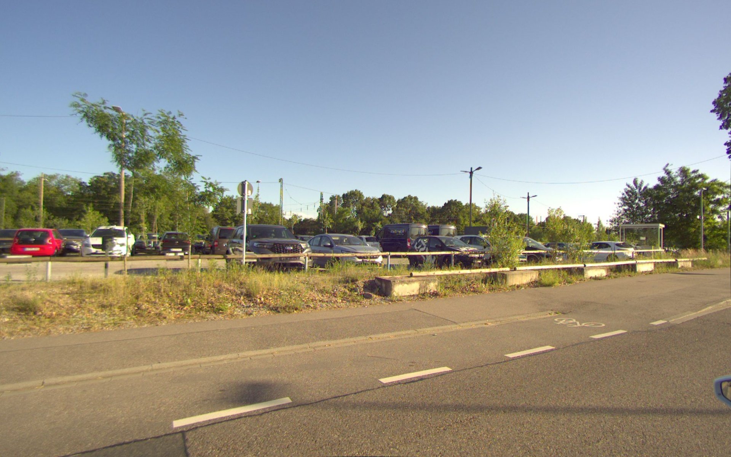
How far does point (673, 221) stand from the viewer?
2960 centimetres

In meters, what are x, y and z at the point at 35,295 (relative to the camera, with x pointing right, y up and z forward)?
(-5.57, -1.03, 6.28)

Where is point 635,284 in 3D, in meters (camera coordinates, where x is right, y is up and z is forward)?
(8.05, -1.54, 11.29)

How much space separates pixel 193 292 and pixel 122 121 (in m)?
4.04

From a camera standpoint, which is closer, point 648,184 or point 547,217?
point 547,217

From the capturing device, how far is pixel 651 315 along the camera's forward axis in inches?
291

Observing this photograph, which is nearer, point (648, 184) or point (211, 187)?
point (211, 187)

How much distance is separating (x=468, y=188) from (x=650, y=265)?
22496mm

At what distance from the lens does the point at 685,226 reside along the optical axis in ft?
91.1

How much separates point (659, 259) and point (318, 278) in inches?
668

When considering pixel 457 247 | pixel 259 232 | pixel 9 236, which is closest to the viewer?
pixel 259 232

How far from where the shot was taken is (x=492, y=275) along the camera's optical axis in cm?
1172

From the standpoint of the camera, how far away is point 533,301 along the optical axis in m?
9.00

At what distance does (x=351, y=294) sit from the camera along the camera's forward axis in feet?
28.7

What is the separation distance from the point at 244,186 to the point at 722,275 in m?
16.8

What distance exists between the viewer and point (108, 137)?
28.1 feet

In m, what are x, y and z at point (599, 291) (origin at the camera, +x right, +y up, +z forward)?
(6.23, -1.55, 10.12)

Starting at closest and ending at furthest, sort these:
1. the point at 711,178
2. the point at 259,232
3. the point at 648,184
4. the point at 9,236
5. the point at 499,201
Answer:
1. the point at 259,232
2. the point at 499,201
3. the point at 9,236
4. the point at 711,178
5. the point at 648,184

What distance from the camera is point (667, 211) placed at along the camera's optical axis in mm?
27299

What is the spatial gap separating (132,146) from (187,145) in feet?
3.92

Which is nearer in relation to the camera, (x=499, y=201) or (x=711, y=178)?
(x=499, y=201)

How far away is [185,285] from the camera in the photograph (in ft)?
25.7

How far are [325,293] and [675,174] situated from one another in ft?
103
